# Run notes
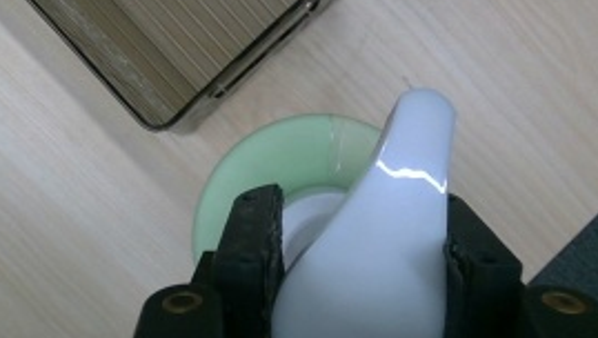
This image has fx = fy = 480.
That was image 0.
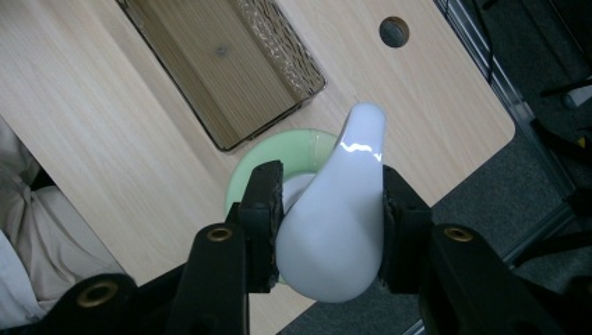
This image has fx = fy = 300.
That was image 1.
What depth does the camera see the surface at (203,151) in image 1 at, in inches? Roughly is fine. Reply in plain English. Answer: The camera is 16 in from the surface at (203,151) in image 1.
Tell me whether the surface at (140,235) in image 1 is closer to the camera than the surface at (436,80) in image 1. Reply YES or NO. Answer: YES
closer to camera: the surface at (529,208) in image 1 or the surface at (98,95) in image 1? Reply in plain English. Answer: The surface at (98,95) in image 1 is nearer the lens.
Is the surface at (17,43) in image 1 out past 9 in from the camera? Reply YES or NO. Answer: YES
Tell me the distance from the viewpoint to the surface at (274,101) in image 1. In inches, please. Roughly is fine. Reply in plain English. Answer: Close to 17 in.
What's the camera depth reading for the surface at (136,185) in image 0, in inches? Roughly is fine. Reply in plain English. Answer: Its depth is about 13 in.
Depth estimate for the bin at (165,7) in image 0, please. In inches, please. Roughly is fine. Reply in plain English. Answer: Around 13 in.
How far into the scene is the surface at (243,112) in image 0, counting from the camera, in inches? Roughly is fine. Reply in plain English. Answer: Close to 13 in.
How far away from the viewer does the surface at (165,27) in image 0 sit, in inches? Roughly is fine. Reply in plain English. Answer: About 13 in.
